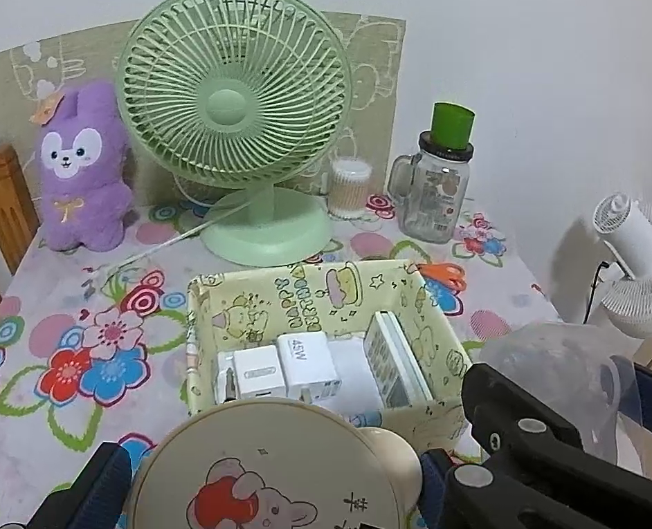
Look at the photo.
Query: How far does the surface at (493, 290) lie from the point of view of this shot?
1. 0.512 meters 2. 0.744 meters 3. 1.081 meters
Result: 1
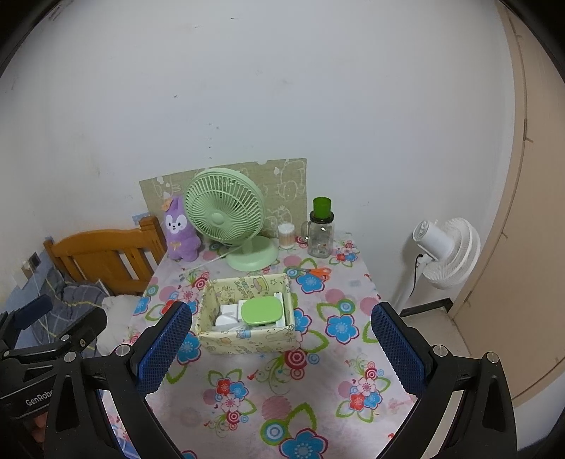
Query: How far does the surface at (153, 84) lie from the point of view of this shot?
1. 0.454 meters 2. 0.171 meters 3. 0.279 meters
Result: 1
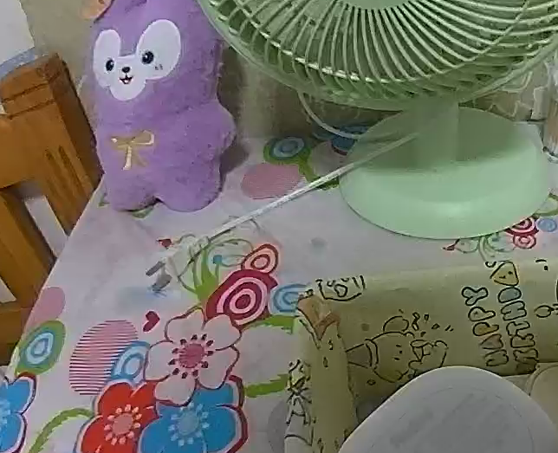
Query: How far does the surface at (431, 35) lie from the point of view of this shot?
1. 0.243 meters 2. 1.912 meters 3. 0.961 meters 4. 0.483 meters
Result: 1
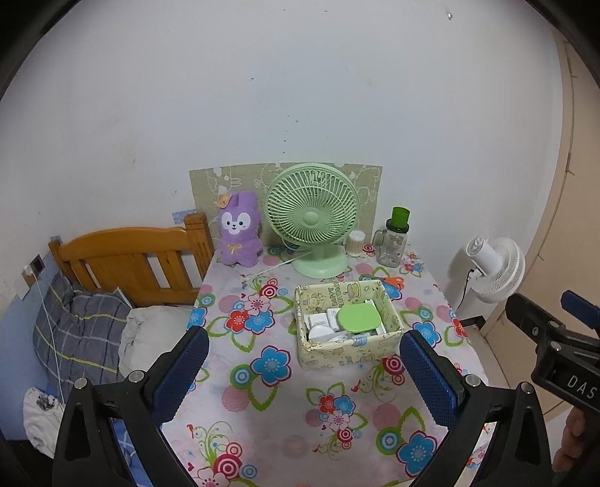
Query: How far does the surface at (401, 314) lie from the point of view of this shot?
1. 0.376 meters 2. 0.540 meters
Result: 2
